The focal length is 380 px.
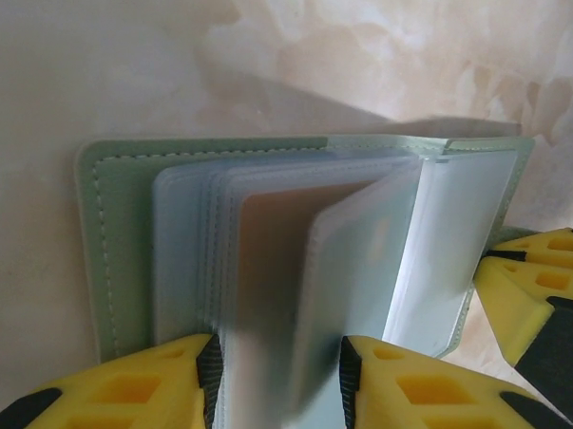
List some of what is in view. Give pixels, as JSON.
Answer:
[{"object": "clear pocket leaves", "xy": [293, 221]}]

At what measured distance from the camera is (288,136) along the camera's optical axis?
92mm

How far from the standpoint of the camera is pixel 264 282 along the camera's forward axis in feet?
0.29

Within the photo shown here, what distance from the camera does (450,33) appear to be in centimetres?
11.0

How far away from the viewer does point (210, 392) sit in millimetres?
85

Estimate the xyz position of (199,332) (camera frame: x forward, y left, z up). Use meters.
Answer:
(0.088, 0.021, -0.028)

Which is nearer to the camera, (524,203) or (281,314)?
(281,314)

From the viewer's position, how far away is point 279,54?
0.08 meters

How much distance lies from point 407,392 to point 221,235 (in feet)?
0.16

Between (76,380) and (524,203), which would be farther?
(524,203)

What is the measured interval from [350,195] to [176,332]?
2.10 inches

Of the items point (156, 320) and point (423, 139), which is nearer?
point (156, 320)

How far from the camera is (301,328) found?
0.10 metres

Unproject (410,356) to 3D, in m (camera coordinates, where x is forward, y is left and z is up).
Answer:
(0.078, -0.026, -0.029)

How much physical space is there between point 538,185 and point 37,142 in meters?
0.20

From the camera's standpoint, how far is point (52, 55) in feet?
0.20

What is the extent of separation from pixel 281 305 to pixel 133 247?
3.8cm

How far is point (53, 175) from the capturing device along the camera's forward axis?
0.07 m
